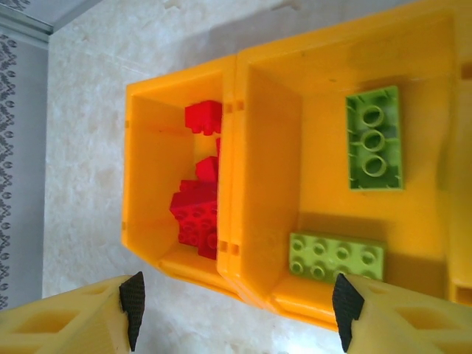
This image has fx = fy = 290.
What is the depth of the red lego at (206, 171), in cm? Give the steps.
True size ~ 2.1 cm
Edge pixels: (206, 158), (206, 181)
Size in pixels = 181 - 158 = 23 px
Distance = focal length * true size / size in pixels = 290 * 2.1 / 23 = 26.5 cm
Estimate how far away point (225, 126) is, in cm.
18.7
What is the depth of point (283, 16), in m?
0.25
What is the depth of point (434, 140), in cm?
18.2
